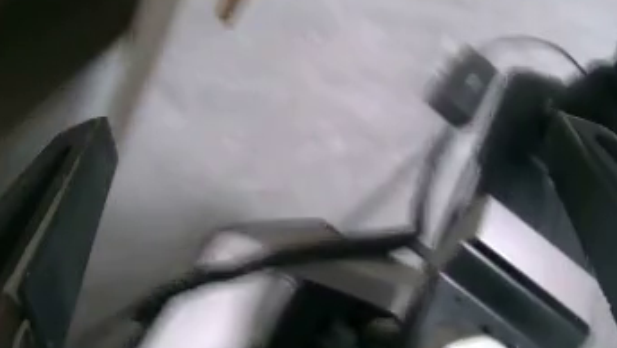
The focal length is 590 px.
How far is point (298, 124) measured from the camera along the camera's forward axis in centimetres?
103.3

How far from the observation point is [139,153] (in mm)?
843

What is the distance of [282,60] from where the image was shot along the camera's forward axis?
1064 millimetres

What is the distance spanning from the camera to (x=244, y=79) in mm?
1001

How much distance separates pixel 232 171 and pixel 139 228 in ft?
0.601

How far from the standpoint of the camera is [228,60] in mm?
1000

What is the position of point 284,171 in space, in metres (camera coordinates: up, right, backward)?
(0.006, -0.042, -0.984)

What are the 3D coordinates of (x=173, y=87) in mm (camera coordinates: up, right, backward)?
(139, -215, -915)

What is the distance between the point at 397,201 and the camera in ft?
3.656

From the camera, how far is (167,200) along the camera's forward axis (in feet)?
2.768

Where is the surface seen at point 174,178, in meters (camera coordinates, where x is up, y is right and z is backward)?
(-0.006, -0.199, -0.862)

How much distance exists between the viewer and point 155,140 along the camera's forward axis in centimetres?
86.4

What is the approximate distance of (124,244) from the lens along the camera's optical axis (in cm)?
78.8
